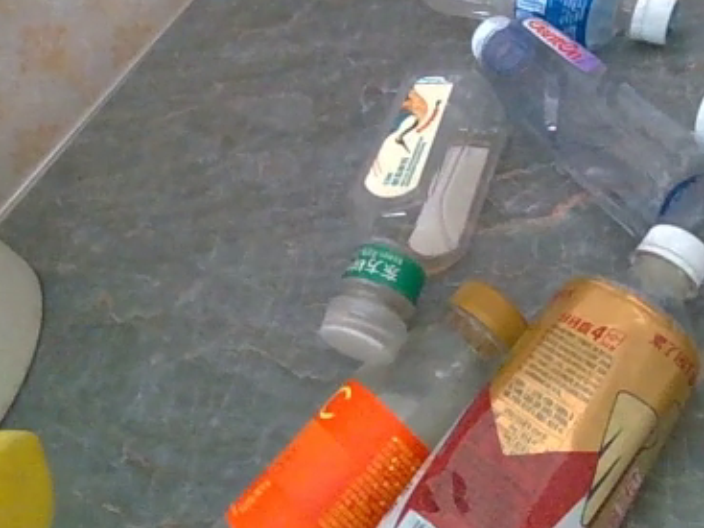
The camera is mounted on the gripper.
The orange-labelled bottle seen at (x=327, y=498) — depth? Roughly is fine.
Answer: About 12 in from the camera.
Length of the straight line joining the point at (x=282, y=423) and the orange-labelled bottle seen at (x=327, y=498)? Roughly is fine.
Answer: It's about 4 in.
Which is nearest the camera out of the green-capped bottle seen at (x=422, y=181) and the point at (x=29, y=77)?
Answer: I'd say the green-capped bottle seen at (x=422, y=181).
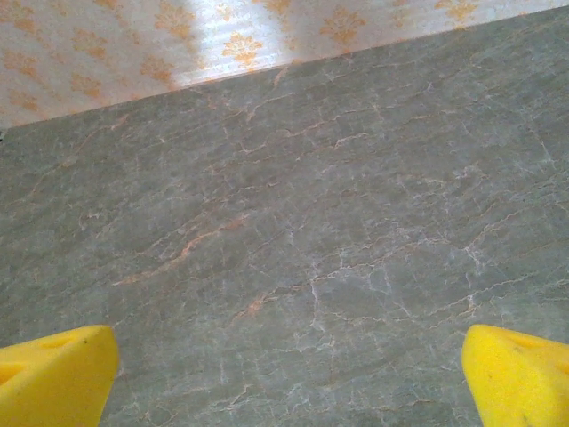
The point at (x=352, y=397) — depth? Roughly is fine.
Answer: About 11 in from the camera.
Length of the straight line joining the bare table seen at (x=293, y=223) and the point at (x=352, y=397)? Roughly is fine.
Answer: It's about 7 in.
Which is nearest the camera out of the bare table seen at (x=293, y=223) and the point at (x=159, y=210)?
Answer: I'd say the bare table seen at (x=293, y=223).
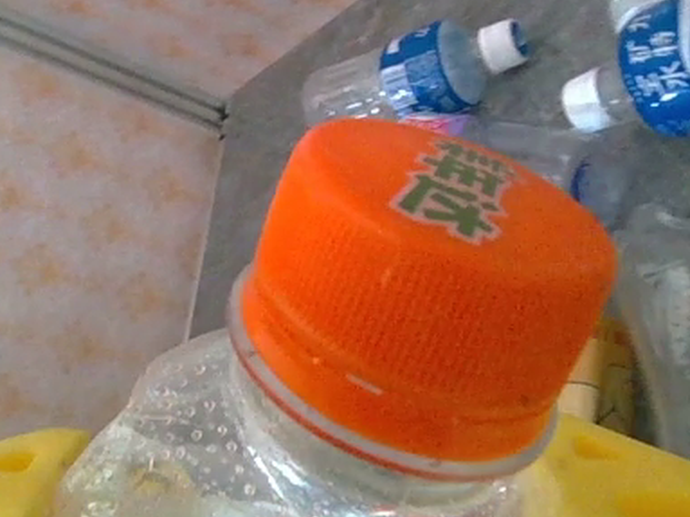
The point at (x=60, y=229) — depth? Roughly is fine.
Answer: About 31 in from the camera.
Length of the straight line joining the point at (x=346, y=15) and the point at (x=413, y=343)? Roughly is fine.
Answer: It's about 26 in.
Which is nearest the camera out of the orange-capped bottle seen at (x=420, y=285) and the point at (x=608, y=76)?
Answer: I'd say the orange-capped bottle seen at (x=420, y=285).
